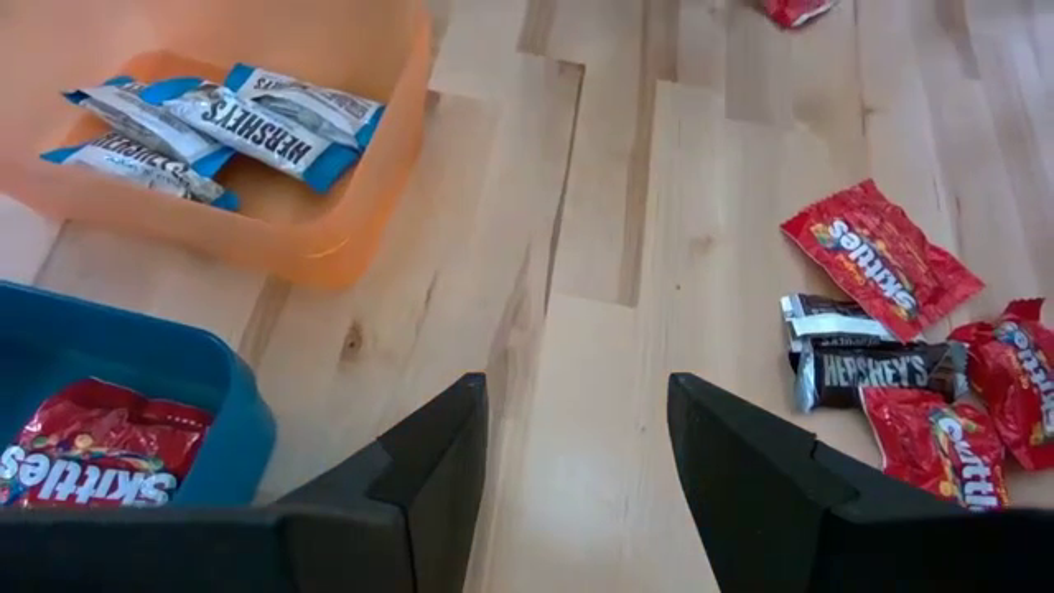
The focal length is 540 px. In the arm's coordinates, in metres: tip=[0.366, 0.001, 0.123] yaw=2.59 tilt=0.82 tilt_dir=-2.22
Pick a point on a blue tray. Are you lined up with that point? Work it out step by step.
Blue tray: pixel (71, 338)
Spot straight below the gripper: (524, 483)
Error right in the picture ≈ -0.174 m
Error up in the picture ≈ 0.044 m
Picture right, in the arm's axes = (cos(yaw), sin(yaw)) = (cos(2.59), sin(2.59)) = (-0.852, 0.524)
Picture up, in the arm's axes = (-sin(yaw), cos(yaw)) = (-0.524, -0.852)
Move = error right × picture right + error up × picture up = -0.174 × (-0.852, 0.524) + 0.044 × (-0.524, -0.852) = (0.125, -0.129) m
Goal = tip + move = (0.366, 0.001) + (0.125, -0.129) = (0.491, -0.128) m
Length of the move = √(0.125² + (-0.129)²) = 0.180 m
Lined up (within 0.02 m)? 0.180 ≥ 0.02, so no
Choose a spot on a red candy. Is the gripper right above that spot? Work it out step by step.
Red candy: pixel (901, 277)
Spot straight below the gripper: (524, 483)
Error right in the picture ≈ 0.194 m
Error up in the picture ≈ 0.103 m
Picture right, in the arm's axes = (cos(yaw), sin(yaw)) = (cos(2.59), sin(2.59)) = (-0.852, 0.524)
Picture up, in the arm's axes = (-sin(yaw), cos(yaw)) = (-0.524, -0.852)
Move = error right × picture right + error up × picture up = 0.194 × (-0.852, 0.524) + 0.103 × (-0.524, -0.852) = (-0.219, 0.014) m
Goal = tip + move = (0.366, 0.001) + (-0.219, 0.014) = (0.147, 0.015) m
Length of the move = √((-0.219)² + 0.014²) = 0.219 m
Lined up (within 0.02 m)? 0.219 ≥ 0.02, so no
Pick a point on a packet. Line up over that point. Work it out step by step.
Packet: pixel (1012, 343)
Spot straight below the gripper: (524, 483)
Error right in the picture ≈ 0.232 m
Error up in the picture ≈ 0.064 m
Picture right, in the arm's axes = (cos(yaw), sin(yaw)) = (cos(2.59), sin(2.59)) = (-0.852, 0.524)
Picture up, in the arm's axes = (-sin(yaw), cos(yaw)) = (-0.524, -0.852)
Move = error right × picture right + error up × picture up = 0.232 × (-0.852, 0.524) + 0.064 × (-0.524, -0.852) = (-0.231, 0.067) m
Goal = tip + move = (0.366, 0.001) + (-0.231, 0.067) = (0.135, 0.068) m
Length of the move = √((-0.231)² + 0.067²) = 0.241 m
Lined up before the move (within 0.02 m)? 0.241 ≥ 0.02, so no
